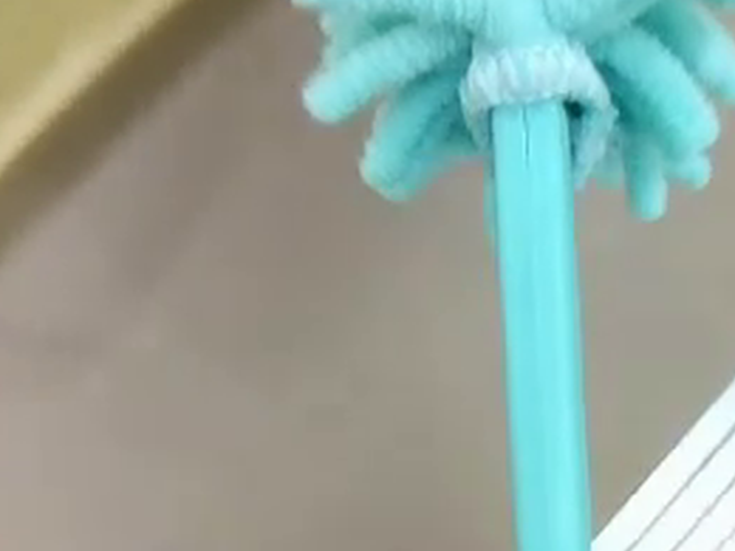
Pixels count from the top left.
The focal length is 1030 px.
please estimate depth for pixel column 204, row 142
It's about 651 mm away.
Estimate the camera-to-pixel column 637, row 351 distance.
Looks like 660 mm.
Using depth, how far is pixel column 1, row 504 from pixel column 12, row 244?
My estimate is 166 mm.
